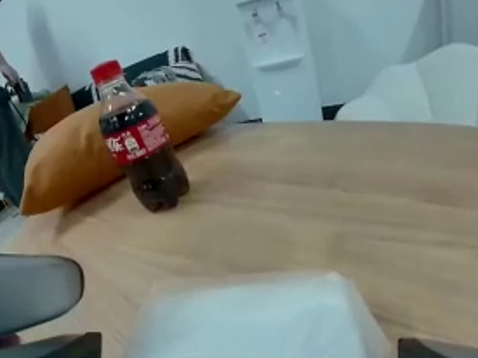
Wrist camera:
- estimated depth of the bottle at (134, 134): 22 centimetres.
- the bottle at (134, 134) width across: 5 centimetres.
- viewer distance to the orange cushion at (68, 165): 31 centimetres.
